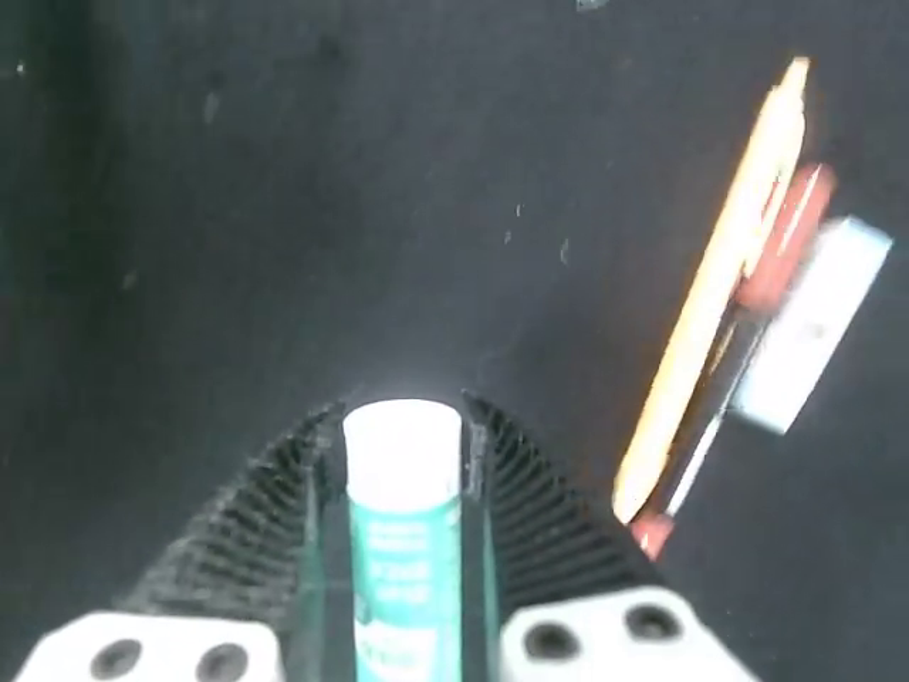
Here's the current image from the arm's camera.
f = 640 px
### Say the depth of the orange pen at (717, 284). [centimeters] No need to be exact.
19 cm

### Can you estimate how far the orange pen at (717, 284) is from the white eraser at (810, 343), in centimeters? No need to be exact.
3 cm

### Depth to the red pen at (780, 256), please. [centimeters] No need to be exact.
19 cm

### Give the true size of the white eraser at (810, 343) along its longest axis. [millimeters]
67 mm

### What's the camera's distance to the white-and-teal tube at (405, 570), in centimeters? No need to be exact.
12 cm

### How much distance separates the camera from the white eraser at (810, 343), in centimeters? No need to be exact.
19 cm

